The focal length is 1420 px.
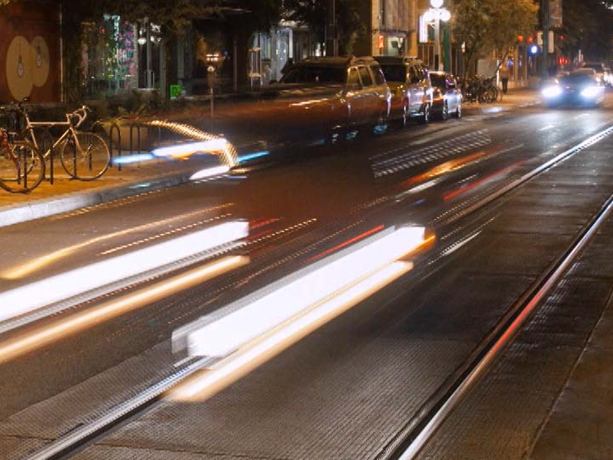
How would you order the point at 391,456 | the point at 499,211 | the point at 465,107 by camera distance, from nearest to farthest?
the point at 391,456 < the point at 499,211 < the point at 465,107

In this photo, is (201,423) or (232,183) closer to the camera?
(201,423)

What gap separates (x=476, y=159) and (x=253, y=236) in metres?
12.5

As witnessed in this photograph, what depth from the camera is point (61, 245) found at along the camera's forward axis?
48.3 ft

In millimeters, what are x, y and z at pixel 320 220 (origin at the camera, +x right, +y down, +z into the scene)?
(161, -114, 16871)

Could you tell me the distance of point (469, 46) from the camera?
76310mm

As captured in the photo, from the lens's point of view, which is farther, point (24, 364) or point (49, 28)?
point (49, 28)

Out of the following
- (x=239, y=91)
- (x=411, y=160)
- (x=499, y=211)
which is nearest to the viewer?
(x=499, y=211)

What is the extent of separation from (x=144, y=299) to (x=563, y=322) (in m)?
3.18

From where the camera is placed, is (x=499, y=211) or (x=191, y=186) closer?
(x=499, y=211)

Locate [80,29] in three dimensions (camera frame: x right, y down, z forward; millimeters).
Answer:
(-5499, -4908, 34444)

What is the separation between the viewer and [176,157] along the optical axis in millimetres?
25071

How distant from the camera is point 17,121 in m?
27.7

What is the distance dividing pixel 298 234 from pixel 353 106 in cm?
1765

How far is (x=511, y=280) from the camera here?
12.6 meters

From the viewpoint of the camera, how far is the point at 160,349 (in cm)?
921

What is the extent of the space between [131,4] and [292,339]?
79.0ft

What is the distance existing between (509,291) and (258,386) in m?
4.22

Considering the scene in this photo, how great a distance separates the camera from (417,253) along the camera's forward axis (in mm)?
14169

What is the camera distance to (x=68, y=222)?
17041mm

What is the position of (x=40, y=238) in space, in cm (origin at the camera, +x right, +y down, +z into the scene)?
(-290, 10, 1536)

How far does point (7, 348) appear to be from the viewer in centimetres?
921

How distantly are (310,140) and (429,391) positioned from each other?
2253cm
